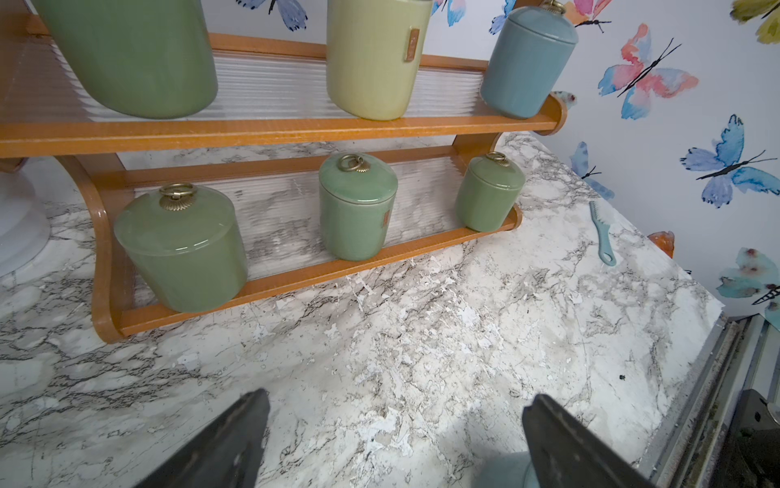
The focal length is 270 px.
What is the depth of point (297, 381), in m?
0.254
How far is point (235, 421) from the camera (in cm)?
7.7
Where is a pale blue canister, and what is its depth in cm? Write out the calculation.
Position in the image: (537, 38)
Opposite edges: (497, 40), (560, 73)
Size in the image = sqrt((560 - 497)^2 + (73 - 40)^2) = 71 px
Actual size ≈ 7.2 cm
Depth = focal length * actual size / size in the image = 270 * 7.2 / 71 = 27.4 cm
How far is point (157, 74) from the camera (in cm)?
15.9
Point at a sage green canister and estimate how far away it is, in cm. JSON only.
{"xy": [177, 232], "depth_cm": 19.3}
